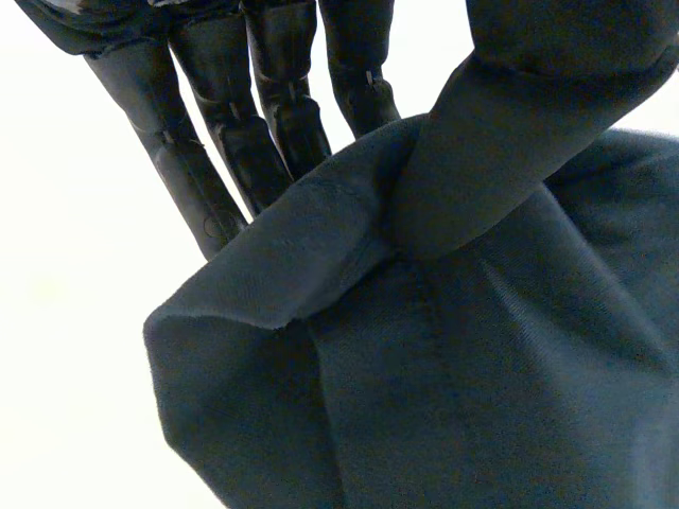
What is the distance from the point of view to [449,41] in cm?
79.3

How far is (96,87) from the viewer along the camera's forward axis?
22.53 inches

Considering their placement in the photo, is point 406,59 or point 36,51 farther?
point 406,59

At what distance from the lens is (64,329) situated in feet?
1.588

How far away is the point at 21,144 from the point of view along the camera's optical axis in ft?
1.701

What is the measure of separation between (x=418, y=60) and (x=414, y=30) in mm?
63

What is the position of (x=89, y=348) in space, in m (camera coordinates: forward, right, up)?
(0.488, -0.296, -0.107)

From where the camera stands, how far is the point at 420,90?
79.2 centimetres

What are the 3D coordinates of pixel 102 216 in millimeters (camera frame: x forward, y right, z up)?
(531, -306, 53)

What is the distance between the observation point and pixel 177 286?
54.2 centimetres

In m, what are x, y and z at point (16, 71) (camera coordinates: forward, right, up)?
(0.539, -0.422, 0.243)

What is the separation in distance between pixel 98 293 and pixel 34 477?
0.204m

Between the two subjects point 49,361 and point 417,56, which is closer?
point 49,361

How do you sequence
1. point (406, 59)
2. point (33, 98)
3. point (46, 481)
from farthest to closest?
1. point (406, 59)
2. point (33, 98)
3. point (46, 481)

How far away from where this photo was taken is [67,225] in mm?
514

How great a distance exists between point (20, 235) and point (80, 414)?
22.3 centimetres

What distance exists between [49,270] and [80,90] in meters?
0.253

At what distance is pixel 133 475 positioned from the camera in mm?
471

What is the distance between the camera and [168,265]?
54.5 centimetres

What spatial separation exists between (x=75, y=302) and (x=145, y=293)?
0.254ft

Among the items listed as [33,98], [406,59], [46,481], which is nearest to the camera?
[46,481]

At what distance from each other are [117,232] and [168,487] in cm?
31.6

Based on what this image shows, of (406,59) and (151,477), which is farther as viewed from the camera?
(406,59)
